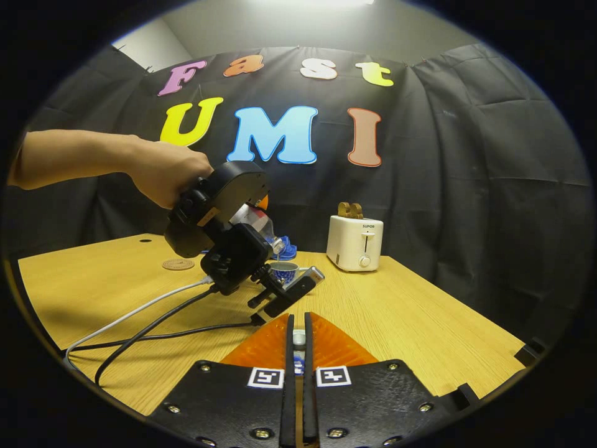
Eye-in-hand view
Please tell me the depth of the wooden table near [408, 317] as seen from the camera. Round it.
11 inches.

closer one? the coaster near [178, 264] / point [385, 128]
The coaster near [178, 264].

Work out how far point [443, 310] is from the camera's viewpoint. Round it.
11 inches.

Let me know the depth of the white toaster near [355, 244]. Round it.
21 inches.

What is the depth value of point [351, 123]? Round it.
29 inches.

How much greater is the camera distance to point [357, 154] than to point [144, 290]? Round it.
18 inches.

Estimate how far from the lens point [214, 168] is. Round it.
29 inches.

